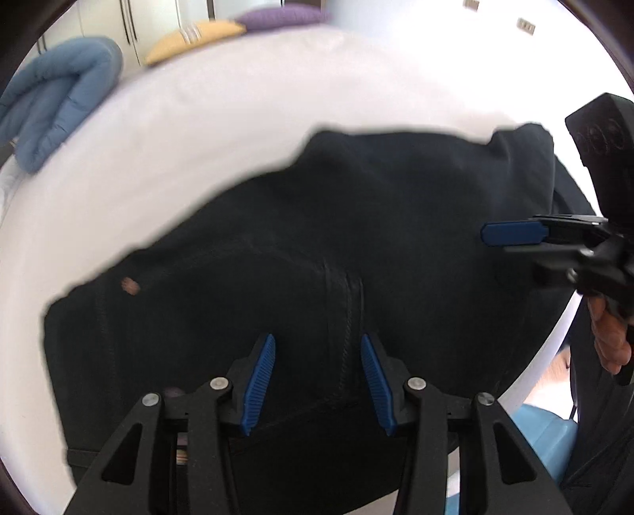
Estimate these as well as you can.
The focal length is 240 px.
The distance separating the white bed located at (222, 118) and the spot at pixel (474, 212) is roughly 31.9 cm.
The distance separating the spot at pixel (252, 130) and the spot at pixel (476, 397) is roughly 31.5 cm.
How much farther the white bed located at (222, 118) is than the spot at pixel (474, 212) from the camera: 11.0 cm.
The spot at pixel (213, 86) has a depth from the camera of 32.4 cm.
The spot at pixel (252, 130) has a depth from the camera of 25.0 cm.
